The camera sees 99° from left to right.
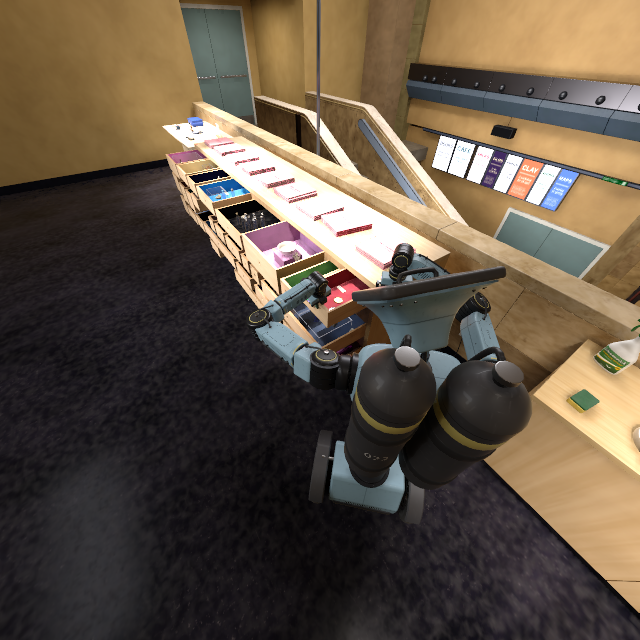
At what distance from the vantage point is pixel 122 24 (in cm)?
390.2

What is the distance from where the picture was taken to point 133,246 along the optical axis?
10.775 feet

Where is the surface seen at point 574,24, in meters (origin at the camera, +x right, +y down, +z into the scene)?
(3.508, -4.074, 3.729)

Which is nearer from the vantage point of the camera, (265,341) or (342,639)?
(265,341)

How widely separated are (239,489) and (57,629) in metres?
0.874

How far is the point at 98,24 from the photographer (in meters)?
3.785

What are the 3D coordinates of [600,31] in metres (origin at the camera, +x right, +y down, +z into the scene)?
(3.710, -3.815, 3.578)

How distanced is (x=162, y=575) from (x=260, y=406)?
0.932 metres

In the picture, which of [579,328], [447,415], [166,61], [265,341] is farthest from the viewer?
[166,61]

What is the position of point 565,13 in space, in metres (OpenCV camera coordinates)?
(3.407, -4.253, 3.754)

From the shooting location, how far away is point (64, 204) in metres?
4.044

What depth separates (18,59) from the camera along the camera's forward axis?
359.4 cm

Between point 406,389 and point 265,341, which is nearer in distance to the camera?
point 406,389

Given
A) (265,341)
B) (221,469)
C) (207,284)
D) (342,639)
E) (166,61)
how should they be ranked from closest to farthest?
1. (265,341)
2. (342,639)
3. (221,469)
4. (207,284)
5. (166,61)

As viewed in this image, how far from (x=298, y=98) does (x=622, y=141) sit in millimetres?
5791

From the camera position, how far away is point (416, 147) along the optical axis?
6188mm

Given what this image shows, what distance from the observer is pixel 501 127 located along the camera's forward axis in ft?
15.530

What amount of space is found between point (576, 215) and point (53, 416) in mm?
7188

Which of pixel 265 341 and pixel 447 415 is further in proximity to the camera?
pixel 265 341

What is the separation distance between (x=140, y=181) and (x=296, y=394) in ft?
16.246

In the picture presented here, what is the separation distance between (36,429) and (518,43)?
7530mm

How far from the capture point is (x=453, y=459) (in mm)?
553

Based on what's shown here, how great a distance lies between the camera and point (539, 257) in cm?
526.6
